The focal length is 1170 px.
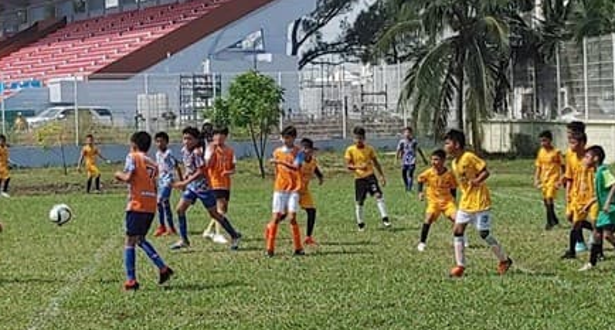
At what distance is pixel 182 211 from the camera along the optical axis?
1501 centimetres

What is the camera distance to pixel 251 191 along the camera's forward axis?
2689cm

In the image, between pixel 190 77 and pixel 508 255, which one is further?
pixel 190 77

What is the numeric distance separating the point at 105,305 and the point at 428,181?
4701mm

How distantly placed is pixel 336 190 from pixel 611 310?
54.1 ft

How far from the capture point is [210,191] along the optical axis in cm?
1476

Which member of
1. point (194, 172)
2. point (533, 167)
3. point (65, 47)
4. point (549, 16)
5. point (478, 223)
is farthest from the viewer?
point (65, 47)

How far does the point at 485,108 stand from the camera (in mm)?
32376

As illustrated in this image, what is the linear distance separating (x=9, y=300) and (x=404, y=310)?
12.2ft

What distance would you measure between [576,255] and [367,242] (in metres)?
2.95

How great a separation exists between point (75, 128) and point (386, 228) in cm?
2143

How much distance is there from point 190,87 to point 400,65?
7682 millimetres

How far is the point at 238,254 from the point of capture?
1431cm

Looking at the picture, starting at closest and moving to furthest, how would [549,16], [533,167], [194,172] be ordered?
[194,172] → [533,167] → [549,16]

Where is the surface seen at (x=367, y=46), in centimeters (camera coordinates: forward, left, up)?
(6461, -333, 659)

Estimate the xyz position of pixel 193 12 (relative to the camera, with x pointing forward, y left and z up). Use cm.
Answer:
(4936, 485, 650)

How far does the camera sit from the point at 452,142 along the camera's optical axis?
1220 centimetres

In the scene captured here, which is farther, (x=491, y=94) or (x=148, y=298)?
(x=491, y=94)

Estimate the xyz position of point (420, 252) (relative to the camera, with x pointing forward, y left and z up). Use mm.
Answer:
(14063, -1349, -1053)

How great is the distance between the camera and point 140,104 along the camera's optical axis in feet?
127

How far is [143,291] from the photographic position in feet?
37.0

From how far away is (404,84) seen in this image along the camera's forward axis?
34.3m

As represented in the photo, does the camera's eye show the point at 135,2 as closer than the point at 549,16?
No
